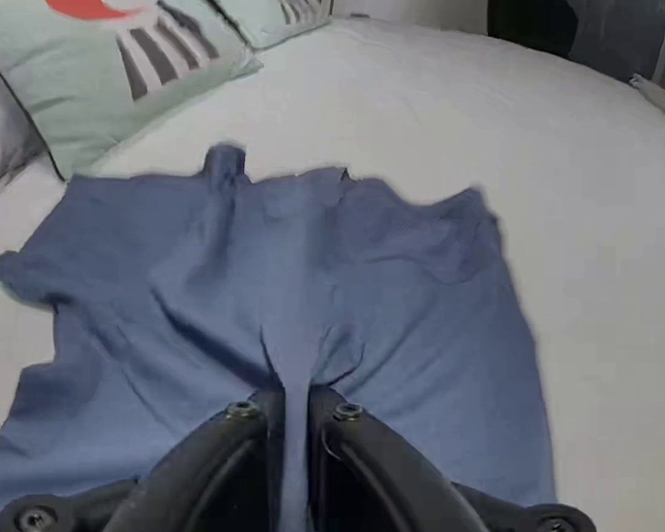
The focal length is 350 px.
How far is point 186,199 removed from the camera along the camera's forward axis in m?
0.26

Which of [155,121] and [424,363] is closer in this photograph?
[424,363]

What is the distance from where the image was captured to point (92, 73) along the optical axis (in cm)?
30.9

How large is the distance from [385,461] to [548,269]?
0.792 ft

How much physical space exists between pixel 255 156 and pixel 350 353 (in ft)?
0.78

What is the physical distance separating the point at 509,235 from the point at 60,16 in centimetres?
58.1

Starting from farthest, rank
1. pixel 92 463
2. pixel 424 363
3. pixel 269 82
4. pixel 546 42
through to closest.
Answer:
1. pixel 546 42
2. pixel 269 82
3. pixel 424 363
4. pixel 92 463

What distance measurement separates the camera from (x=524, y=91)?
54.8 centimetres

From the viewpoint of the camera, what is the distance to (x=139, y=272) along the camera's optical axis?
0.682 feet

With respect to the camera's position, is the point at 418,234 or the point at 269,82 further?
the point at 269,82

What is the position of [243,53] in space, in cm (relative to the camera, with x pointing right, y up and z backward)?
(-15.0, 36.6, -50.7)

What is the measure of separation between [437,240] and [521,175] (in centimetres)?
17.4

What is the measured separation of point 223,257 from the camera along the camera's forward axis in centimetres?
22.0

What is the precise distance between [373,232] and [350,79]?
381mm

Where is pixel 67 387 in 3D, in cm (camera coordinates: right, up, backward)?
(-14.7, -7.1, -14.8)

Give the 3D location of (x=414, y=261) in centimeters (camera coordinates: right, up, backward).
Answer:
(5.7, 0.3, -23.5)

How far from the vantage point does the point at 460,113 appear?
433 millimetres

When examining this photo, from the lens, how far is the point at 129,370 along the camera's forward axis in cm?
16.4

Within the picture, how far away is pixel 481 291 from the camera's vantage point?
0.717 ft

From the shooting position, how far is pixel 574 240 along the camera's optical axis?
0.27 metres

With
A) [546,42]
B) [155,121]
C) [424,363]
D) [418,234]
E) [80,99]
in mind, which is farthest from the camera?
[546,42]

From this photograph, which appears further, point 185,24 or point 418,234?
point 185,24

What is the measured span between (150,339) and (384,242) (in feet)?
0.55
